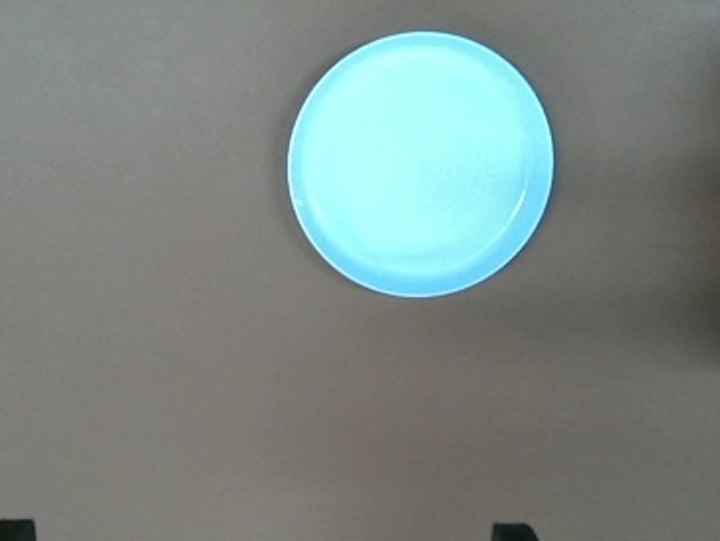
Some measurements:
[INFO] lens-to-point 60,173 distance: 22.1 in
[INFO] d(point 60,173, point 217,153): 4.7 in
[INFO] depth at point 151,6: 21.1 in
